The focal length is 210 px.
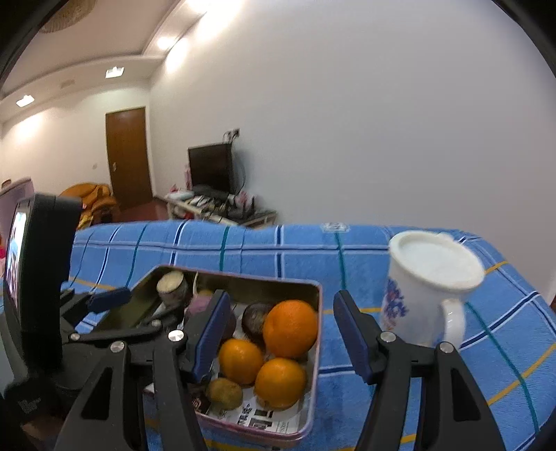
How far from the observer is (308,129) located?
1207mm

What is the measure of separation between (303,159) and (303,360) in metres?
1.31

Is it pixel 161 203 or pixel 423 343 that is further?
pixel 161 203

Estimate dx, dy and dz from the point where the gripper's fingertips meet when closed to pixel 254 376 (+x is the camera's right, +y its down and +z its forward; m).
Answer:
(-0.022, 0.073, 0.014)

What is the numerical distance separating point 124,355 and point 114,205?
3.60 m

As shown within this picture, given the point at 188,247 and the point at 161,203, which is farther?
the point at 161,203

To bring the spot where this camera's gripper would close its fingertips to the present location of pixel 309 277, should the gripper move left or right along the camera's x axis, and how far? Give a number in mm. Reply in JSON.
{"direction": "right", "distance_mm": 34}

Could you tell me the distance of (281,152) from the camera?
1415mm

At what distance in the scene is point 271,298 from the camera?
0.23 m

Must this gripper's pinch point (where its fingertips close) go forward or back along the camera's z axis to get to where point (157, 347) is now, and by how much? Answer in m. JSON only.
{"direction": "back", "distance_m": 0.064}

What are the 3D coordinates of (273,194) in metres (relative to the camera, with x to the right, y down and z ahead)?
(-0.057, -0.343, 1.600)

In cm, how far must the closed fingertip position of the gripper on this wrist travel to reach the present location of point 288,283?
8.7

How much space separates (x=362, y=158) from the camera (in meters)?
1.05

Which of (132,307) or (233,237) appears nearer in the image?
(132,307)

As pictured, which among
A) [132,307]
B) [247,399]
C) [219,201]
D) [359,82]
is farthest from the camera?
[219,201]

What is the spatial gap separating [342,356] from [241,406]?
0.340ft

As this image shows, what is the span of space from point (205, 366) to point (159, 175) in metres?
4.25

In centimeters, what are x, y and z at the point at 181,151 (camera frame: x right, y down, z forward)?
(-135.8, -119.8, 251.0)

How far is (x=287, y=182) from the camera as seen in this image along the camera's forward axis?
57.95 inches

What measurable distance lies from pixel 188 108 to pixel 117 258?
259.4cm

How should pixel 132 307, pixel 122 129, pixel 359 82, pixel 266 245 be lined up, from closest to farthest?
1. pixel 132 307
2. pixel 266 245
3. pixel 359 82
4. pixel 122 129

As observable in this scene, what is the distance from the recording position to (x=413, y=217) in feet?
3.15

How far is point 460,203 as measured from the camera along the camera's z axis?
29.49 inches

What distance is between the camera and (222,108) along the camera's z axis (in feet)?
5.50

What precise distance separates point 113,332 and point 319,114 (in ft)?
4.44

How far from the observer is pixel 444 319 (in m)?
0.12

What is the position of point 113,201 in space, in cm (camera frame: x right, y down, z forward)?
(-264.1, -60.3, 257.4)
